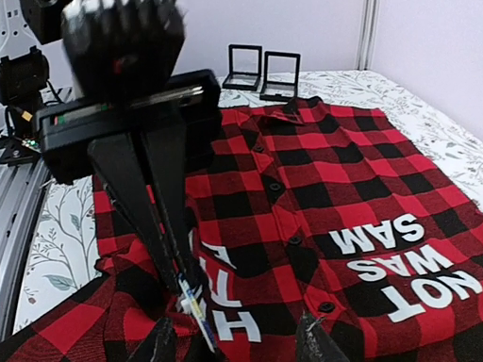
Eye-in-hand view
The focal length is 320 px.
Find the left/right offset of the cloth seen at (324,218) relative to the tips of the gripper. (in inches) Use a full sentence.
The left/right gap between the gripper fingers and the cloth seen at (324,218) measures 3.8 in to the right.
Would the hand remain short of the cloth seen at (324,218) following a 5 in forward move along its axis? (Y/N)
Y
